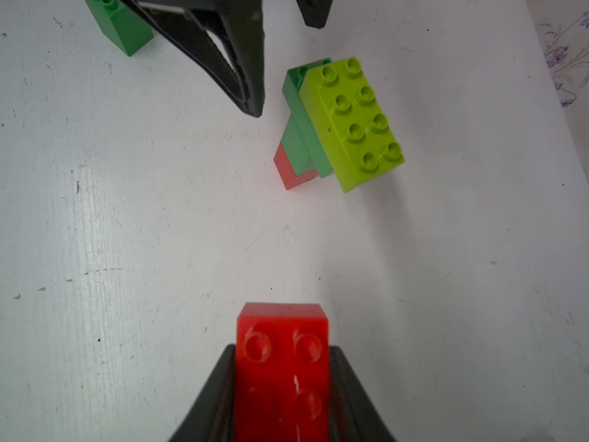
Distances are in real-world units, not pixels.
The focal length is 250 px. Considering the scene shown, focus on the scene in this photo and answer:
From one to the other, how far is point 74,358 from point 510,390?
1.327 ft

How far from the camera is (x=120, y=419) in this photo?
180mm

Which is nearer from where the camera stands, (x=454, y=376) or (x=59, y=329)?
(x=59, y=329)

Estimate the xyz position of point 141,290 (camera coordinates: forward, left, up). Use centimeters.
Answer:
(19.7, 12.6, -5.3)

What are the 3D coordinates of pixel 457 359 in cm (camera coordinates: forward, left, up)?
(26.1, -16.4, -13.0)

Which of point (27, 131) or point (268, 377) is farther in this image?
point (27, 131)

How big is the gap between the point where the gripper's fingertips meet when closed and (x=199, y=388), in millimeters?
146

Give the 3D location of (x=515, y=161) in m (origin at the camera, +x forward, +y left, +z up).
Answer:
(0.327, -0.276, 0.070)

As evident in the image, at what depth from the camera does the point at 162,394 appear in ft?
0.621

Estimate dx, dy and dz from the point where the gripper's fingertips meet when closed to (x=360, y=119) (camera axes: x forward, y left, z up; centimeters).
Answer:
(4.2, -4.1, 10.2)

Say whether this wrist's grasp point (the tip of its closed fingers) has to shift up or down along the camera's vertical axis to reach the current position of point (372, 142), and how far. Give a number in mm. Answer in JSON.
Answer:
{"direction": "up", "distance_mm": 90}

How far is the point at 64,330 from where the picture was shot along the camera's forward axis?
17.9 cm

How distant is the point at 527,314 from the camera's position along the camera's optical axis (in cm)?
29.3

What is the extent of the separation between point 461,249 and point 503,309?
0.076m

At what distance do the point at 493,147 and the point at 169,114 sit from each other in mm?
376

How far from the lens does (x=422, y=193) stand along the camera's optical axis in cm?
28.3

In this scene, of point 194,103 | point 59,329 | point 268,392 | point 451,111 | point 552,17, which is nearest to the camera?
point 268,392

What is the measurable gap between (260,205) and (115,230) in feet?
0.406

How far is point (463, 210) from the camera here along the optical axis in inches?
11.57

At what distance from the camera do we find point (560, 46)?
383mm

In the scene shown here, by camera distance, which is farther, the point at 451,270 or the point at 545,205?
the point at 545,205

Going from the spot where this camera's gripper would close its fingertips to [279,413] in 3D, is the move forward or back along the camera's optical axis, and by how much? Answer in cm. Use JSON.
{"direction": "back", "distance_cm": 1.8}

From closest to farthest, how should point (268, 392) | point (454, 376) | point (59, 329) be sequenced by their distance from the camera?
point (268, 392) < point (59, 329) < point (454, 376)

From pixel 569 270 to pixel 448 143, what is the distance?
20.7 cm

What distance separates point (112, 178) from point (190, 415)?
0.681ft

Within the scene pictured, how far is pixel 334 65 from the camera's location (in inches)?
5.46

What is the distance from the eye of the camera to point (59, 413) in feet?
0.560
